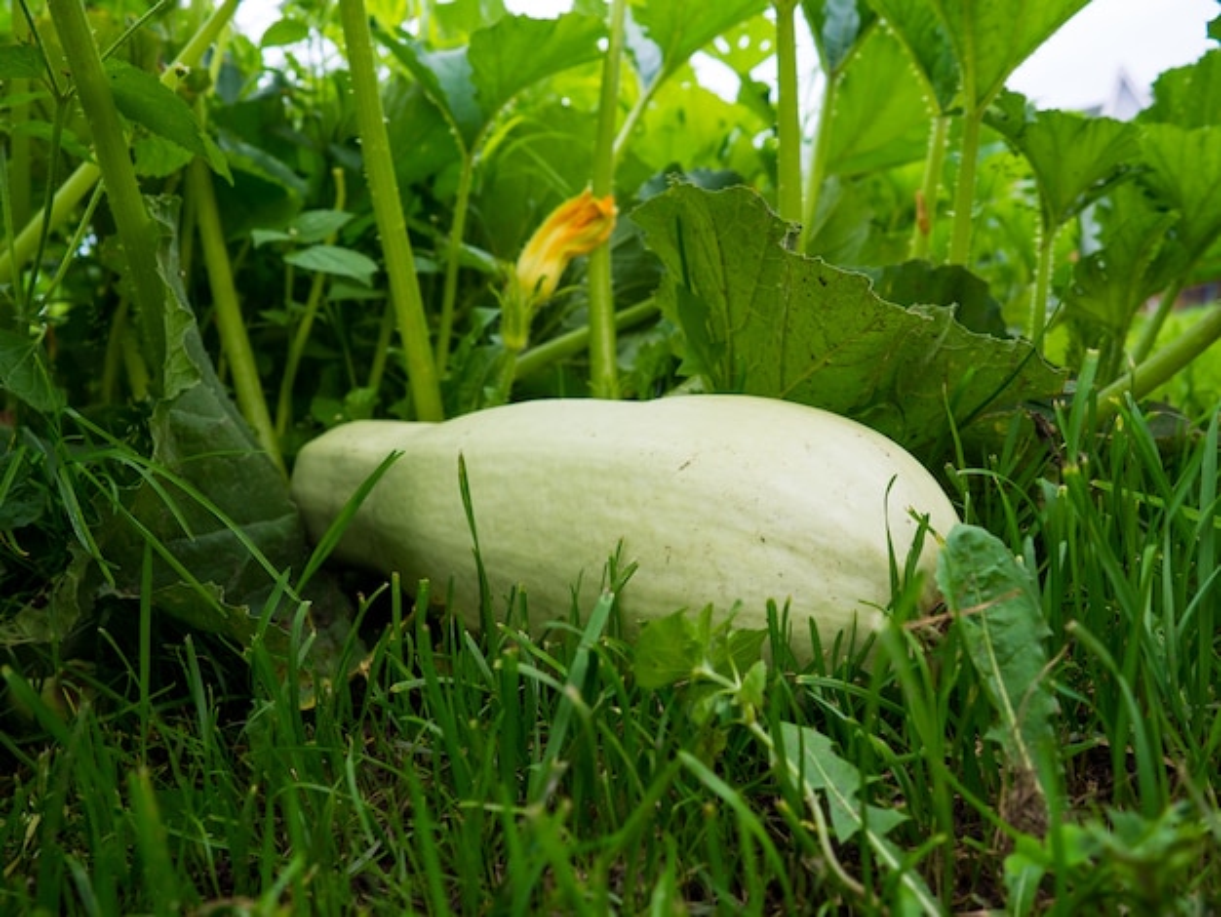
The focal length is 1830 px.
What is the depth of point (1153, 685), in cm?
68.2
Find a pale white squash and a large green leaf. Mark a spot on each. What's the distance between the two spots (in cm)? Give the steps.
Pale white squash: pixel (638, 494), depth ≈ 78.9 cm
Large green leaf: pixel (820, 326), depth ≈ 82.8 cm
Offset across the image ≈ 11.2 cm
Depth offset = 82.8 − 78.9 = 3.9 cm
Distance = √(offset across the image² + depth offset²) = √(11.2² + 3.9²) = 11.9 cm
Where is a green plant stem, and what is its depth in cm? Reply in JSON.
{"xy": [231, 313], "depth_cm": 99.4}
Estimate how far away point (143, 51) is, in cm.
96.1
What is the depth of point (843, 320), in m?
0.82
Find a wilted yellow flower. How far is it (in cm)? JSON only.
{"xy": [552, 260], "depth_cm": 94.2}
